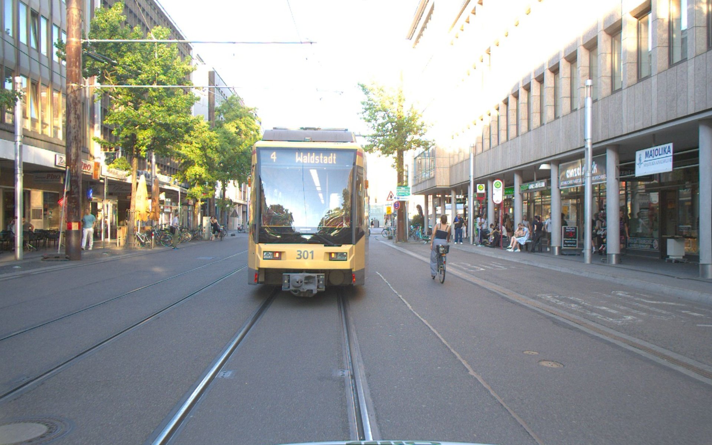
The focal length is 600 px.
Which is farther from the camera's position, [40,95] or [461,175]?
[461,175]

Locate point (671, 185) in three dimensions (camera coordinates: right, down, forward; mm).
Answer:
(11498, -1166, 22257)

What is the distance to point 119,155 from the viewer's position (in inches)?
1348

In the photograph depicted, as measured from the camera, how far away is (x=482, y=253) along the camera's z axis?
1105 inches

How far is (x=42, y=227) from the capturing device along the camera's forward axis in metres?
28.3

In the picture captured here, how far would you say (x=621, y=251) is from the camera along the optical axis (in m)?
21.5

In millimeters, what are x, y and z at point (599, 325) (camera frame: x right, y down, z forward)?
(3812, 1619, 9594)

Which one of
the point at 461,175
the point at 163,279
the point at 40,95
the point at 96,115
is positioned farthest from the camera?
the point at 461,175

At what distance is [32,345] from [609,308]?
9.41m

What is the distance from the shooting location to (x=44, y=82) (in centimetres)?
2845

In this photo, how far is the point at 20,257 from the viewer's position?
20.3 m

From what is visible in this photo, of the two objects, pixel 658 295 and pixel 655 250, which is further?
pixel 655 250

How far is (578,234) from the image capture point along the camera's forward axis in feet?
82.8

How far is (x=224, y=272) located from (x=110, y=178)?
47.7 feet

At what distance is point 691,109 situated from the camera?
15218 millimetres

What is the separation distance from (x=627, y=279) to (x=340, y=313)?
833cm

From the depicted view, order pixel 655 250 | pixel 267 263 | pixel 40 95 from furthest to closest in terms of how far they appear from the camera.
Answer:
pixel 40 95 → pixel 655 250 → pixel 267 263

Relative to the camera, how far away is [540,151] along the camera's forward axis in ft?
85.8

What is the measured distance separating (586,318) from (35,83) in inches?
1061

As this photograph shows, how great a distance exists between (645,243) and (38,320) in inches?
870

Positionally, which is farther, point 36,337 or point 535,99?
point 535,99

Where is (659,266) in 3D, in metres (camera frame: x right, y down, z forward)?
(9.16, 1.41, 18.46)

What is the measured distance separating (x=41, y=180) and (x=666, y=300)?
2519 centimetres
